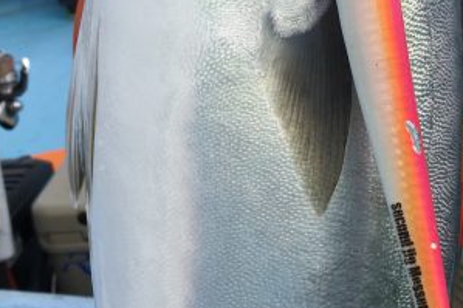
depth at the fishing reel located at x=6, y=93: 167.7 cm.
camera-to-spot at pixel x=219, y=16 distance: 77.9 cm.
distance camera to the spot at pixel x=445, y=33: 84.3 cm.
the spot at pixel x=222, y=110 depth (from camera): 78.7 cm.
point-to-point distance the spot at pixel x=219, y=16–the fishing reel located at x=6, y=93: 96.9 cm.
range to the spot at pixel x=293, y=33: 78.4 cm.
point-to-point distance the spot at pixel x=293, y=33–the spot at pixel x=445, y=33: 12.7 cm.
